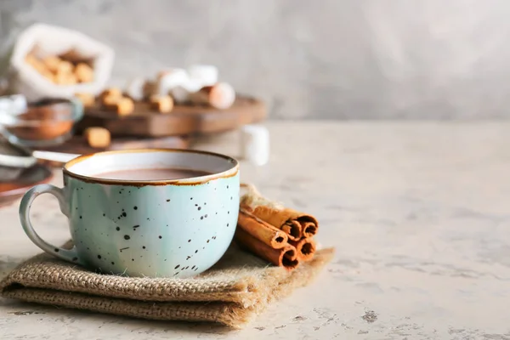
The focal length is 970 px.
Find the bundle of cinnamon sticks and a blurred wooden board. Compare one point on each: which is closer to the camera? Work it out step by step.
Bundle of cinnamon sticks: at (274, 230), depth ≈ 57.2 cm
Blurred wooden board: at (175, 120), depth ≈ 95.9 cm
Comparison: 57.2 < 95.9
Closer to the camera: bundle of cinnamon sticks
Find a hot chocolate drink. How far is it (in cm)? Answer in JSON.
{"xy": [152, 174], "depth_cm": 58.8}
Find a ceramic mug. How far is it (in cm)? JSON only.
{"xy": [144, 213], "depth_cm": 52.6}
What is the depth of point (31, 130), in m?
0.92
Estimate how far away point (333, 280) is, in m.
0.59
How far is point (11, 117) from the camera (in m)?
0.92
